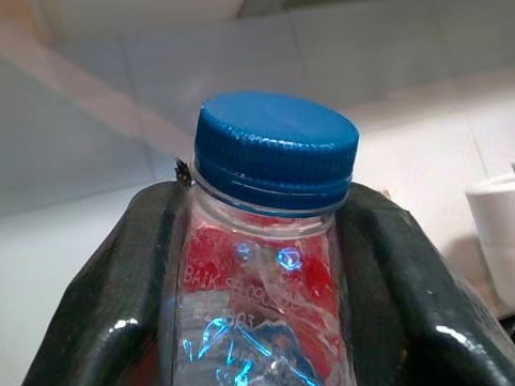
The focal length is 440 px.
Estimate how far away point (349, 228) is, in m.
0.077
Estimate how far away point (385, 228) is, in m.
0.070
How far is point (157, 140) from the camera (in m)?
0.612
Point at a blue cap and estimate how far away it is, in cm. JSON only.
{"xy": [278, 151], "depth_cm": 6.8}
